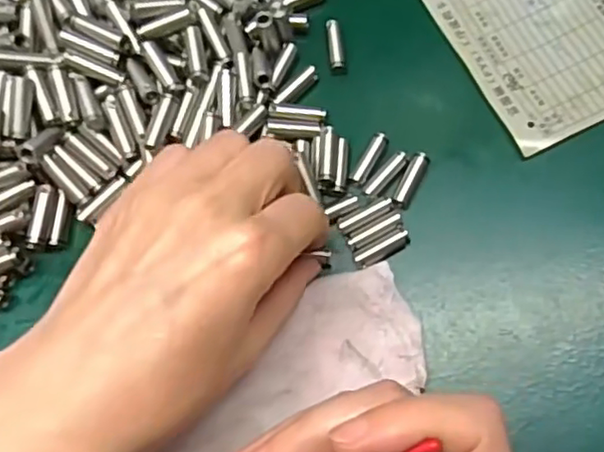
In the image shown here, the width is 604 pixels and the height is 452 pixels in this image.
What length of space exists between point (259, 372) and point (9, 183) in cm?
13.1

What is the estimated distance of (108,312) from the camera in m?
0.20

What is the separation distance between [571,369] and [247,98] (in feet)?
0.58

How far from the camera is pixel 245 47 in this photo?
11.69 inches

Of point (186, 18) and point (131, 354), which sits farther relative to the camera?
point (186, 18)

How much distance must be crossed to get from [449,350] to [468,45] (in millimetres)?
141

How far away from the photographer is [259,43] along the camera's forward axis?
0.30 meters

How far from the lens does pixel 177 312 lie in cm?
19.6

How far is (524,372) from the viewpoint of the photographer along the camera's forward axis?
0.799ft

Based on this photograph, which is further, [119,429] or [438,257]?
[438,257]

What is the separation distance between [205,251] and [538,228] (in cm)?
14.4

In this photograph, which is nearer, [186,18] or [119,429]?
[119,429]

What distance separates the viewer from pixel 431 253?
0.27 meters

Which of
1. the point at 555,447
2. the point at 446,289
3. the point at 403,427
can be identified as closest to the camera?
the point at 403,427

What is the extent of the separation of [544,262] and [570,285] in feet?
0.05

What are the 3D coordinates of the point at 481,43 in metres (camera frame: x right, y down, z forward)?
(0.084, -0.085, 0.290)

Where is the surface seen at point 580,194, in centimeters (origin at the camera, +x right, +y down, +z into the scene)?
(12.0, -1.4, 26.1)

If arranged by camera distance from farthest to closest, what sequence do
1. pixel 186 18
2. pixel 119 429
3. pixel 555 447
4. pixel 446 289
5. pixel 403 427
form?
pixel 186 18, pixel 446 289, pixel 555 447, pixel 119 429, pixel 403 427

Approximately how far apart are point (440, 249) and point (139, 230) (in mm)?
123

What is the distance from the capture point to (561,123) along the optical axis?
26.8cm

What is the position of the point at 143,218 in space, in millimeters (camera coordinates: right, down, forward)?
(-48, -2, 209)

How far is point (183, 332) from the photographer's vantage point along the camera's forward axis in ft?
0.65

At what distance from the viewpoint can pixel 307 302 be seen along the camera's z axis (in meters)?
0.26
